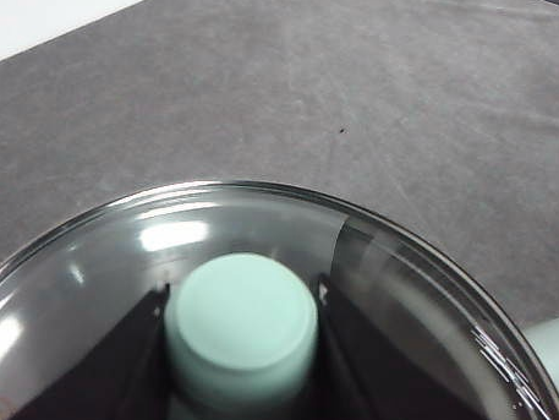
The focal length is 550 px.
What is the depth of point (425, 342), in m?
0.159
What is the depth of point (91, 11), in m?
0.571
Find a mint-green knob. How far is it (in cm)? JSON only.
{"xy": [241, 315], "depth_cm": 10.4}
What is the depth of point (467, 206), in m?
0.393
